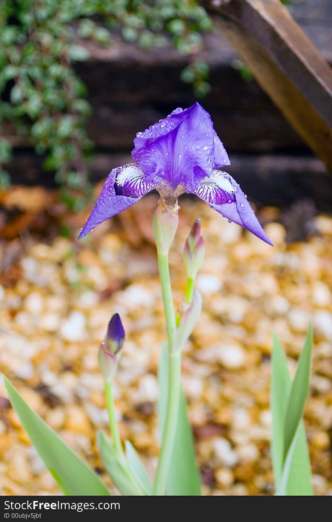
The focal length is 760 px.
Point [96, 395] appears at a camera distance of 0.714 m.
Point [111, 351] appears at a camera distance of 0.448 m.
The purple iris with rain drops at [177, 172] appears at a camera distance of 0.384 m.
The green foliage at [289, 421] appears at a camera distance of 0.488 m.
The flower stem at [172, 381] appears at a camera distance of 0.434 m.
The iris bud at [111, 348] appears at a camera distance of 0.446 m.
